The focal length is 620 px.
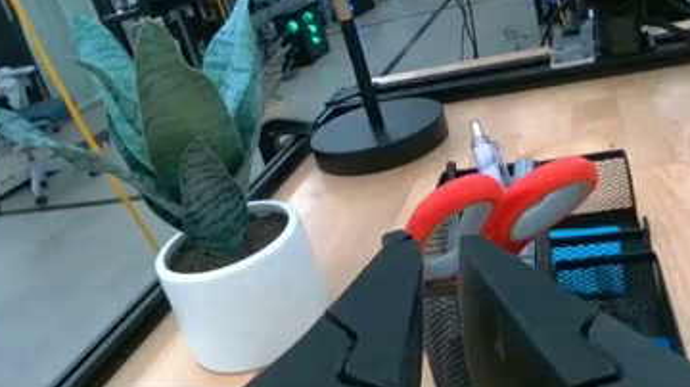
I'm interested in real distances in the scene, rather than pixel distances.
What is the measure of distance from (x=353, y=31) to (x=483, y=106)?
185mm

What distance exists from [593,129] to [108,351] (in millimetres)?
449

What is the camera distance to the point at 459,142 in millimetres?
638

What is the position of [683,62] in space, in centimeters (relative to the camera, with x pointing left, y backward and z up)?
(-37.4, -65.5, 14.5)

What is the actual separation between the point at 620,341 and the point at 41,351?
2.50 m

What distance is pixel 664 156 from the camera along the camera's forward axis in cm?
48.6

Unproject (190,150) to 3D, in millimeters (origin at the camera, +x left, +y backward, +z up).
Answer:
(85, -347, 24)

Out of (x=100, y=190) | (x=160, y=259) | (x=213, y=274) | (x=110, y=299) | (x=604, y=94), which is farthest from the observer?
(x=100, y=190)

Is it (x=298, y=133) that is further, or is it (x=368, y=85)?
(x=298, y=133)

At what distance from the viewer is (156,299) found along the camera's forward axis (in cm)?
48.7

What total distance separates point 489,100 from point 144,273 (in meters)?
2.15

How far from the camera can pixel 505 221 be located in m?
0.22

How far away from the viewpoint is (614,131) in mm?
553

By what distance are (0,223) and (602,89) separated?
3843 millimetres

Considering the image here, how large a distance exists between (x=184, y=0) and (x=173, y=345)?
469.0 cm

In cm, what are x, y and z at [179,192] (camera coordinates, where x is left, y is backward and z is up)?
(9.7, -37.3, 0.1)

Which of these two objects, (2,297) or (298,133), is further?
(2,297)

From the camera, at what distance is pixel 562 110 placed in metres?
0.64

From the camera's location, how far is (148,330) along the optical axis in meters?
0.47

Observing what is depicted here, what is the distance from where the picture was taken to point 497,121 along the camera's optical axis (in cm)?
66.3

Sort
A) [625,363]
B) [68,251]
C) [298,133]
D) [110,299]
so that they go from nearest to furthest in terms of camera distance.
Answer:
[625,363] < [298,133] < [110,299] < [68,251]

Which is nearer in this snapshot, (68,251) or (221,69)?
(221,69)

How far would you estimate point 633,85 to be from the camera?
0.64m
